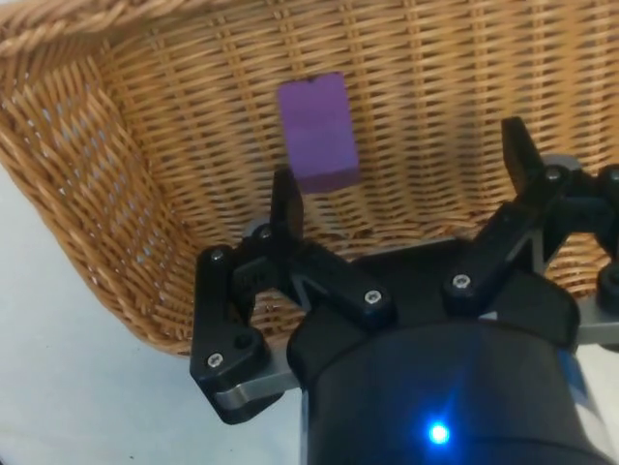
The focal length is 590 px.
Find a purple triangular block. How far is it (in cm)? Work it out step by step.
Position in the image: (318, 134)
Opposite edges: (308, 79), (330, 191)
Size in pixels = √((330 - 308)² + (191 - 79)²) = 114 px
Actual size ≈ 5.4 cm
Distance = focal length × actual size / size in pixels = 590 × 5.4 / 114 = 27.9 cm
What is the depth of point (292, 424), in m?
0.460
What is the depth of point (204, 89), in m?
0.270
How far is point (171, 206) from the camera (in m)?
0.314
